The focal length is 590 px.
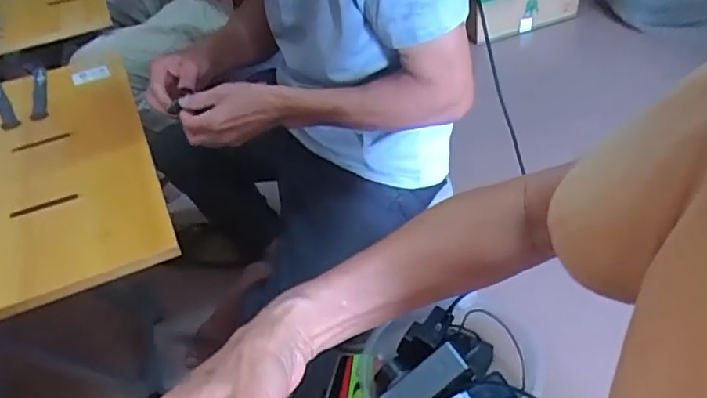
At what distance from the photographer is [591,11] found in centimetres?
226.9

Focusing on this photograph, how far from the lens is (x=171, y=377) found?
1.056 meters

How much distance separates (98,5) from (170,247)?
0.959 meters

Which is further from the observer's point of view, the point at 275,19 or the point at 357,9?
the point at 275,19

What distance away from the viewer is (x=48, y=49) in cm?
135.6

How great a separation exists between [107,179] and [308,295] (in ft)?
1.695

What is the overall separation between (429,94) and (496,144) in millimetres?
451

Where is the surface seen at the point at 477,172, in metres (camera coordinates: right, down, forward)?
(0.256, -0.054, 1.218)

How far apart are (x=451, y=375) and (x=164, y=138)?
0.754m

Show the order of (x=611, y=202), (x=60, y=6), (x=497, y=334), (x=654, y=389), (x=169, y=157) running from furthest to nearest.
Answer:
(x=60, y=6) > (x=169, y=157) > (x=497, y=334) > (x=611, y=202) > (x=654, y=389)

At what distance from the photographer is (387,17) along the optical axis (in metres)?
0.737

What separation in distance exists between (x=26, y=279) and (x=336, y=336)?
1.468 ft

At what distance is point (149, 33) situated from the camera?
1.313 meters

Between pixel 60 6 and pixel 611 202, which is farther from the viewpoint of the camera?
pixel 60 6

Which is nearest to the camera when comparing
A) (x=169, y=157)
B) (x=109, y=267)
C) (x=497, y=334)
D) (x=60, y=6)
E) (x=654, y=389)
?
(x=654, y=389)

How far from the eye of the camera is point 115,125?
0.917m

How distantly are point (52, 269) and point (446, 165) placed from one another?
1.979ft

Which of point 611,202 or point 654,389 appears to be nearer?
point 654,389

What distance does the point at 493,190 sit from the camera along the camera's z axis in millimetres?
424

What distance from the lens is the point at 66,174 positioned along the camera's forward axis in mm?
802

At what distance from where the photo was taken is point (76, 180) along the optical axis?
0.784 meters

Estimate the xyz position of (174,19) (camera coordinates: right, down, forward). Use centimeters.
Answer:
(-38.2, -38.2, 128.4)

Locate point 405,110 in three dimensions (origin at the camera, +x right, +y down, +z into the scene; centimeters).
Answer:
(7.0, -11.6, 78.2)
